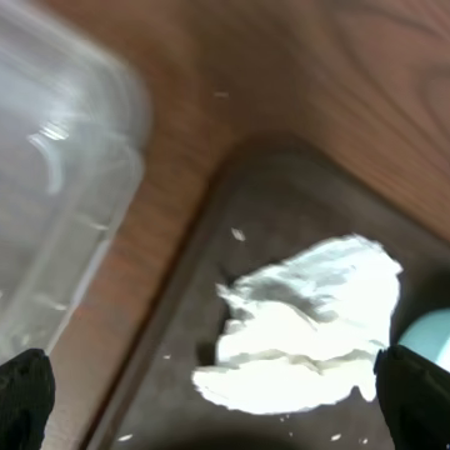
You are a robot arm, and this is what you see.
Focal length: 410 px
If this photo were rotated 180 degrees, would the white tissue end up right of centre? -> no
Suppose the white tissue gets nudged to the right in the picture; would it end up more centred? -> no
